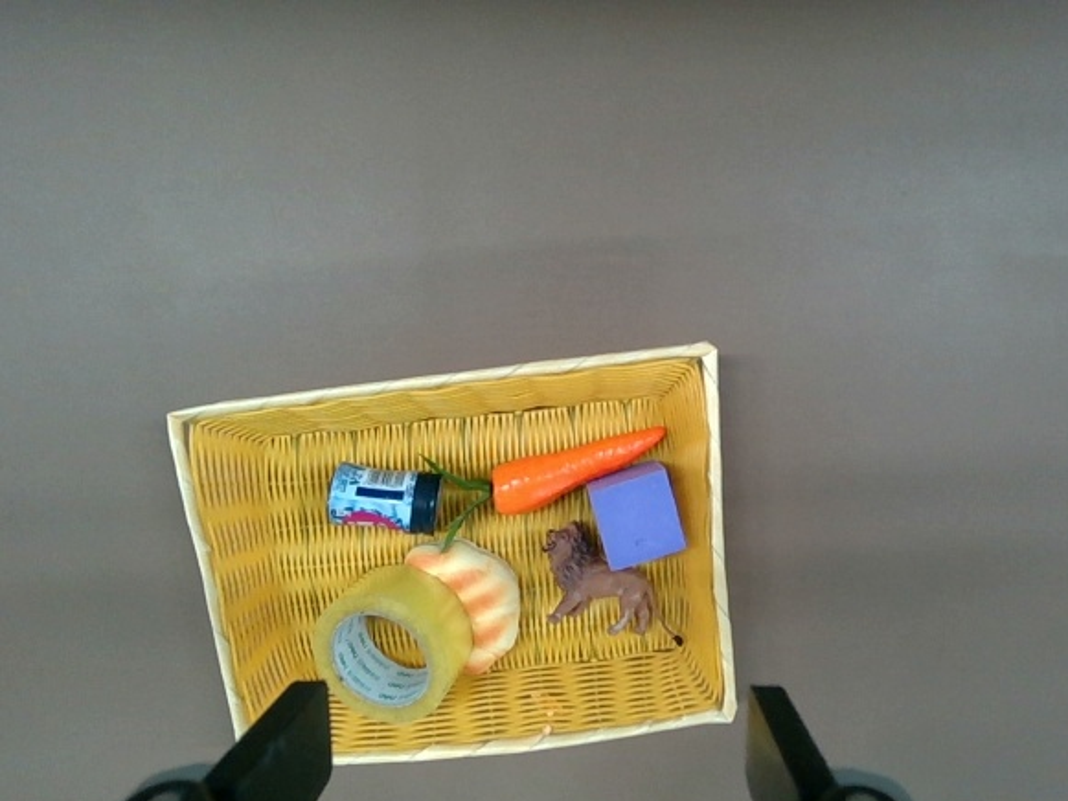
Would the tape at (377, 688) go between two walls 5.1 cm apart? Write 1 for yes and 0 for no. 0
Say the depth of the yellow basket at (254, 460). 55.7 cm from the camera.
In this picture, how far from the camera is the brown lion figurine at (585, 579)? 55.3 cm.
